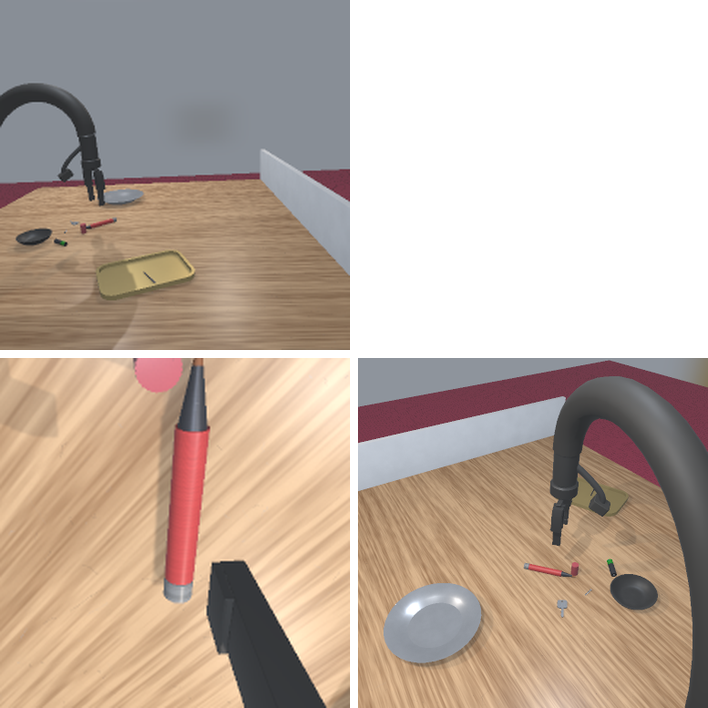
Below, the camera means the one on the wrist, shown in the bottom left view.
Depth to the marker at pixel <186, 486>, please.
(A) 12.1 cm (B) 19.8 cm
(B) 19.8 cm

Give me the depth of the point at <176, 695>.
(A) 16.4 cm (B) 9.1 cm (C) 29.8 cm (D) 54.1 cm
(C) 29.8 cm

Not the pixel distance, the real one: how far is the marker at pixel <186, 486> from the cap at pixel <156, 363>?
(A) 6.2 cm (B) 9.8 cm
(A) 6.2 cm

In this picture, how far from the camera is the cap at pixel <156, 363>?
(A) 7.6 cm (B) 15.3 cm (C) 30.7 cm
(B) 15.3 cm

